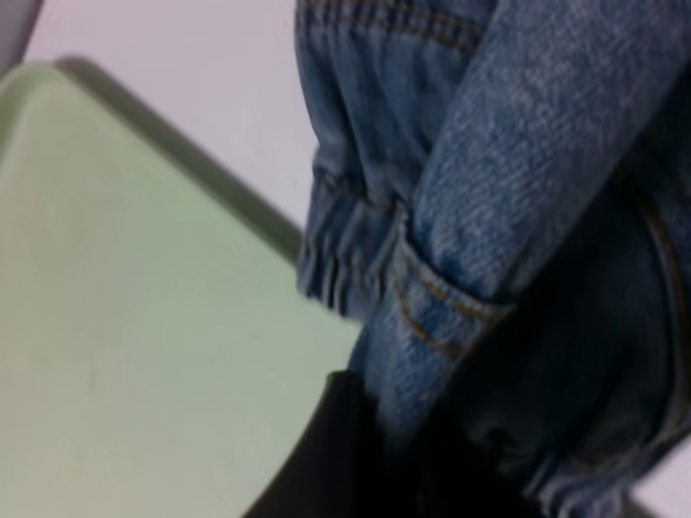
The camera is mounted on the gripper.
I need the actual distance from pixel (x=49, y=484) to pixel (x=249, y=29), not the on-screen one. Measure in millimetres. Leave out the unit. 275
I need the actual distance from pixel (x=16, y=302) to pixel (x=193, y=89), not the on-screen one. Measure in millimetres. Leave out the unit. 181
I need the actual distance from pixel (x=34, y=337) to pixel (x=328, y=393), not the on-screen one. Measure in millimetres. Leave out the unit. 337
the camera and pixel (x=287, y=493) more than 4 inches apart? nope
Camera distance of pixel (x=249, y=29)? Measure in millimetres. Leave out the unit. 317
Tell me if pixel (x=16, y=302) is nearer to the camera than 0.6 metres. yep
